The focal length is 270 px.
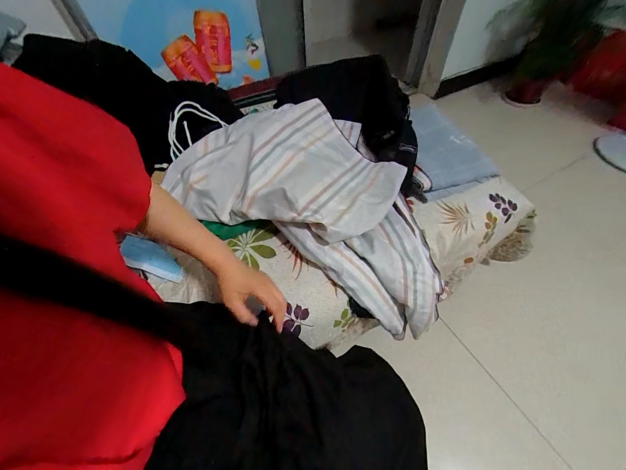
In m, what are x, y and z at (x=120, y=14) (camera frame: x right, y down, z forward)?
(-0.655, -0.747, 0.904)

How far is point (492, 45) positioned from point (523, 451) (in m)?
2.275

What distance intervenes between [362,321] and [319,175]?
1.198 ft

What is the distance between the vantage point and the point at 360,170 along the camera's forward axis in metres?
0.660

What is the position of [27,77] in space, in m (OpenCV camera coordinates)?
(-0.204, -0.112, 0.190)

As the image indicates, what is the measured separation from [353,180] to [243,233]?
291 millimetres

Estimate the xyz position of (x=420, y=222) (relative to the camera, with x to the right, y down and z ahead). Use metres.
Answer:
(0.264, -0.032, 0.657)

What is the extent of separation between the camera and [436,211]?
0.660 m

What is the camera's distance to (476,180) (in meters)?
0.692

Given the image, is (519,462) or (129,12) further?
(129,12)

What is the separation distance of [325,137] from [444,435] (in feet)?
3.084

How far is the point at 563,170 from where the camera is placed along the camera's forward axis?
1555 millimetres

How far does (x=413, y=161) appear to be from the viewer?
66.2cm

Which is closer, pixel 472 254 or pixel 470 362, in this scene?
pixel 472 254

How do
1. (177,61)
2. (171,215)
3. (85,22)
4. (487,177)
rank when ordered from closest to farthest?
(171,215) < (487,177) < (85,22) < (177,61)

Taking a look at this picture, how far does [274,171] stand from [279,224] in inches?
4.41

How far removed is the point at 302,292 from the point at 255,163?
29.1 centimetres

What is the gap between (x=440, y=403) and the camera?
86.2cm

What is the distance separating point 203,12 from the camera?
1039 mm

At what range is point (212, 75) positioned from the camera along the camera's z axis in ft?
3.713

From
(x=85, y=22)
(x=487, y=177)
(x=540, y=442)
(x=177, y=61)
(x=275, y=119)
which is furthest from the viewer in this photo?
(x=177, y=61)

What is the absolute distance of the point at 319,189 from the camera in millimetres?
561
